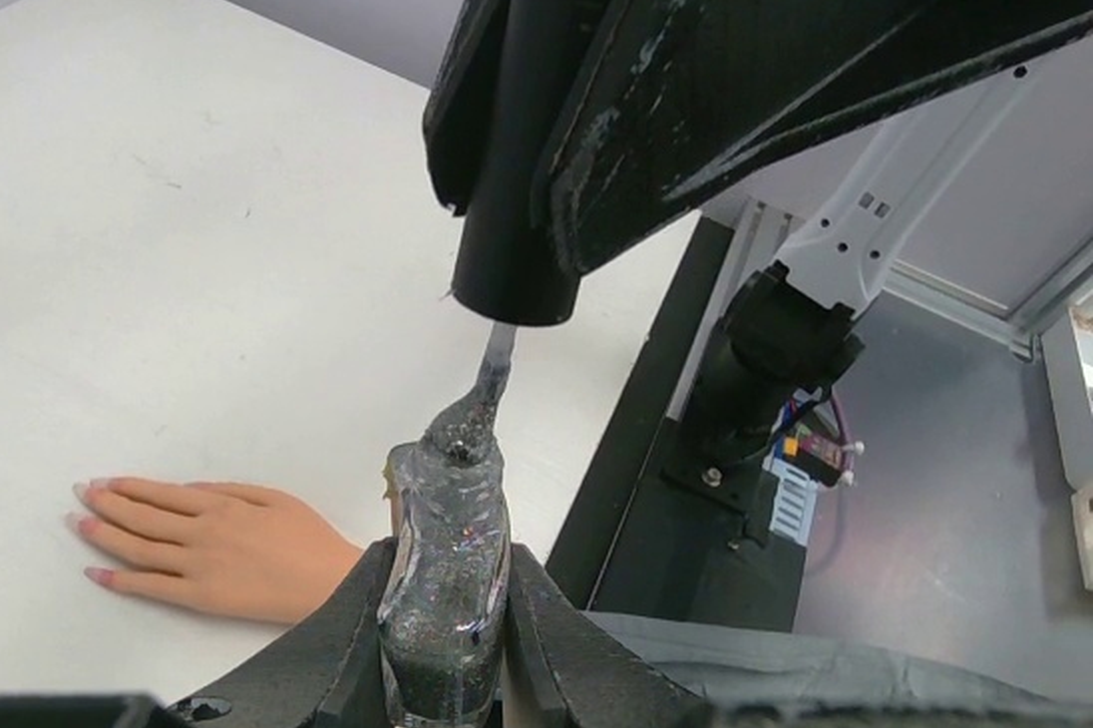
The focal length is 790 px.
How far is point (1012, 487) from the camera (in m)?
0.642
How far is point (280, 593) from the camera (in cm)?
43.5
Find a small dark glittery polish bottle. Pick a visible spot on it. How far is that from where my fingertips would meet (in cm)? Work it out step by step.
Where the fingertips would meet: at (449, 559), depth ≈ 14.9 cm
Small dark glittery polish bottle: at (445, 577), depth ≈ 11.4 cm
Forward = object depth - fingertip depth = 11.4 - 14.9 = -3.5 cm
Right of the fingertips ≈ 0.0 cm
Down from the fingertips ≈ -0.2 cm
Total distance = √(forward² + right² + down²) = √((-3.5)² + 0.0² + (-0.2)²) = 3.5 cm
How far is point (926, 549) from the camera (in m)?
0.587
